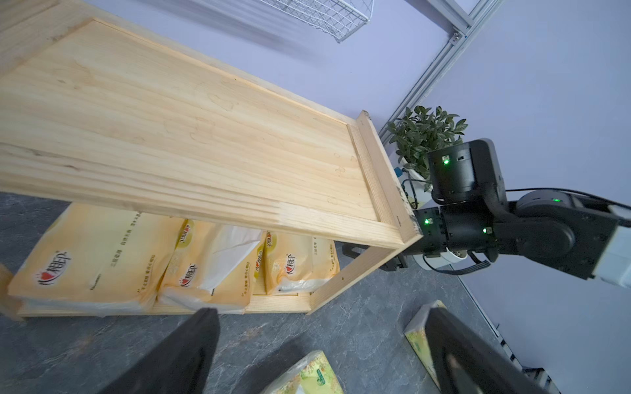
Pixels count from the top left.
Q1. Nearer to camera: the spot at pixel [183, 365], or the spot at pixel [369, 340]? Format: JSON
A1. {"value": "spot at pixel [183, 365]"}

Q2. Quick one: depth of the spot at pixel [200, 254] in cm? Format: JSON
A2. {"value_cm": 25.6}

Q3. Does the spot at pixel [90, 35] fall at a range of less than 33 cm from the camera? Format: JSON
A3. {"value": true}

